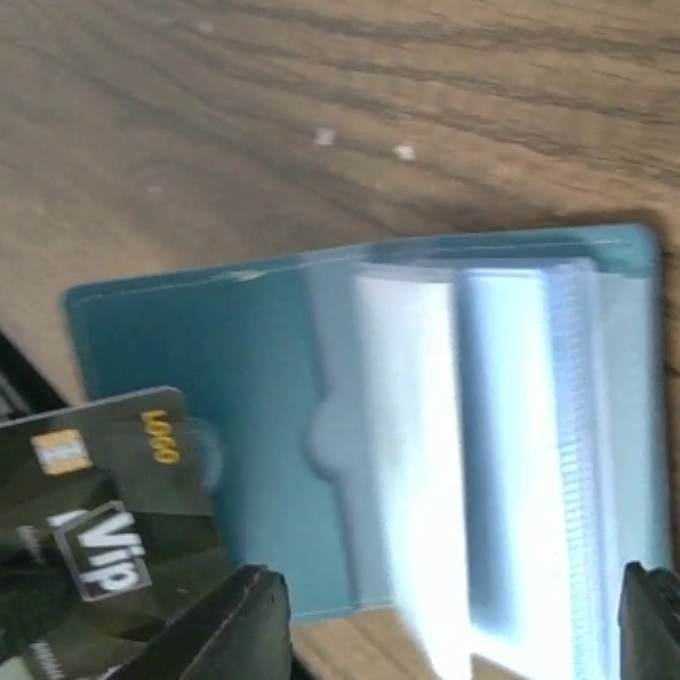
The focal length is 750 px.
**Question:** Is the black credit card at [81, 494] to the gripper's left or to its right? Reply in plain English.
**Answer:** Looks like left.

